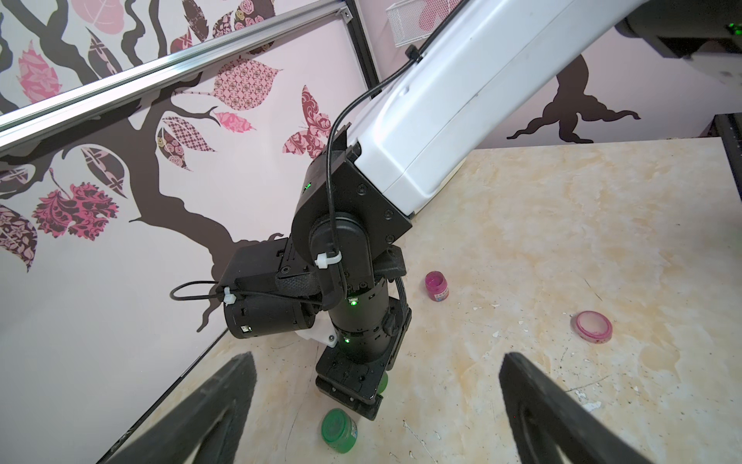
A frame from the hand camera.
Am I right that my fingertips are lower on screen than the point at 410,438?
No.

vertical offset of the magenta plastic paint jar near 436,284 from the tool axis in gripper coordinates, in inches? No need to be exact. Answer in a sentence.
The up/down move of the end effector in its own frame that lines it up with the magenta plastic paint jar near 436,284 is 7 in down.

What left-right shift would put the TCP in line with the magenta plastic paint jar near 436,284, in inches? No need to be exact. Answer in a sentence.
In the left-right direction, the magenta plastic paint jar near 436,284 is displaced from the claw by 4 in right.

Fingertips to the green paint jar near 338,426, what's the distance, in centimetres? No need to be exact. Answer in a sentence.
From the end effector fingertips to the green paint jar near 338,426 it is 27 cm.

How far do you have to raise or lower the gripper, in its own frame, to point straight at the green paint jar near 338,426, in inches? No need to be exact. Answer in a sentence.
The up/down move of the end effector in its own frame that lines it up with the green paint jar near 338,426 is 10 in down.

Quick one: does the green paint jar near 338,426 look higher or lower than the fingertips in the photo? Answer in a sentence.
In the photo, the green paint jar near 338,426 appears lower than the fingertips.

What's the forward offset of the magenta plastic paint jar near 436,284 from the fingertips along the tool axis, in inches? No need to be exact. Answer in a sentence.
The approach depth from the fingertips to the magenta plastic paint jar near 436,284 is about 10 in.

